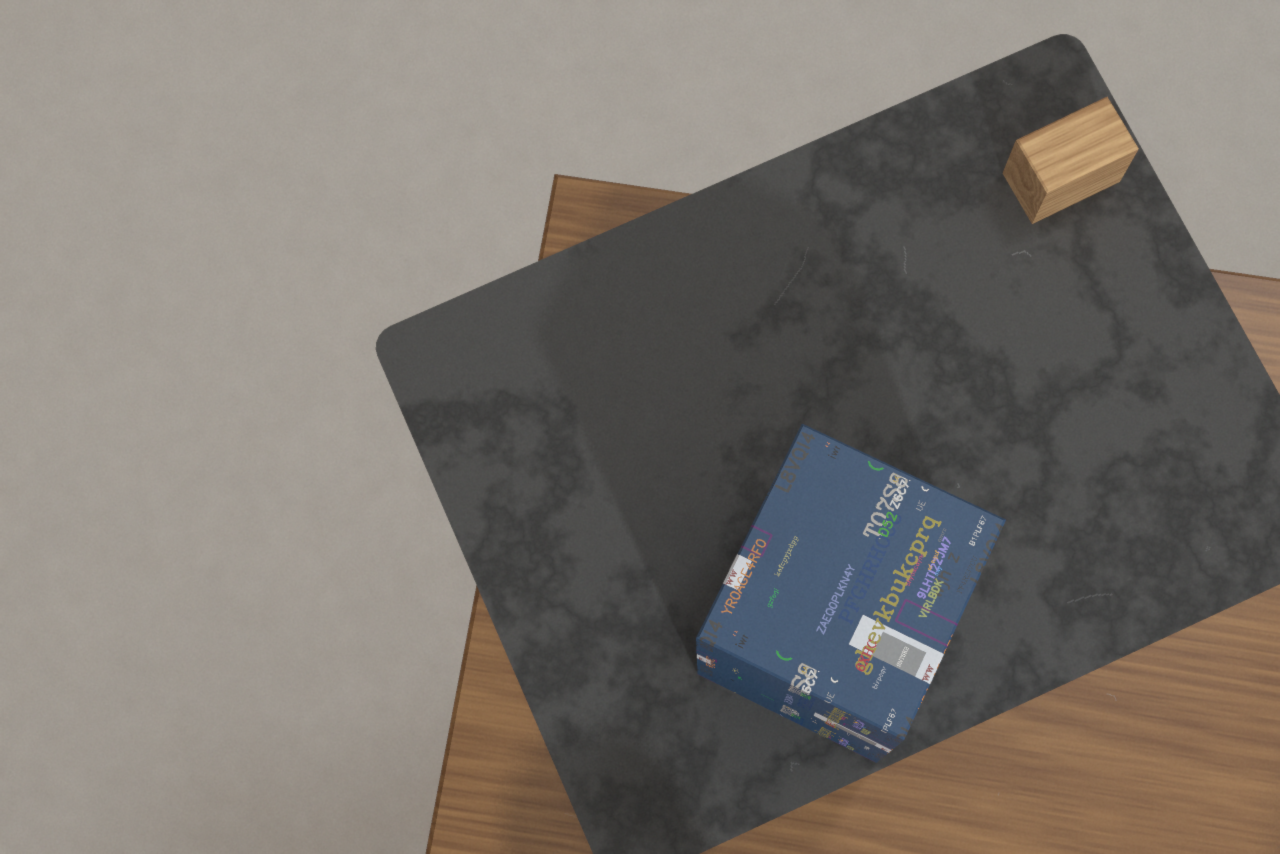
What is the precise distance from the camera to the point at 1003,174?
73.0cm

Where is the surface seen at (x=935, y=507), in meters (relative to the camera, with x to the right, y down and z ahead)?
(0.094, 0.026, 0.600)

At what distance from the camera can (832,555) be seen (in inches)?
23.50

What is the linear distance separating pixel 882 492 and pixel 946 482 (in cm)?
10.8

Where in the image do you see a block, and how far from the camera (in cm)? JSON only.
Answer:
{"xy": [1069, 160], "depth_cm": 69.5}

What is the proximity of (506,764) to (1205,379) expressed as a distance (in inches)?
11.67

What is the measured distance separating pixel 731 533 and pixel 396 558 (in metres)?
0.788

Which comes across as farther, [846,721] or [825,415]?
[825,415]

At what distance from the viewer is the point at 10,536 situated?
146.9 cm

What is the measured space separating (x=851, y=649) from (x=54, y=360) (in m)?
1.064

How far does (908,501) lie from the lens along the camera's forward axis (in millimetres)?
600

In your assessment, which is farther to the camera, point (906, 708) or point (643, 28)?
point (643, 28)

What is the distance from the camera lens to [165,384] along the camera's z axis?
1.495m

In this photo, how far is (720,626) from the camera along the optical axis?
1.944ft

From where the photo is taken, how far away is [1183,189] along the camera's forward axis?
1.506 meters

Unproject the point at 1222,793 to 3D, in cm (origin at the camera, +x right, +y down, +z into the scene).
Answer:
(20.7, 13.0, 67.2)

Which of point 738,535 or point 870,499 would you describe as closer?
point 870,499

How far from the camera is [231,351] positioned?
1500 mm
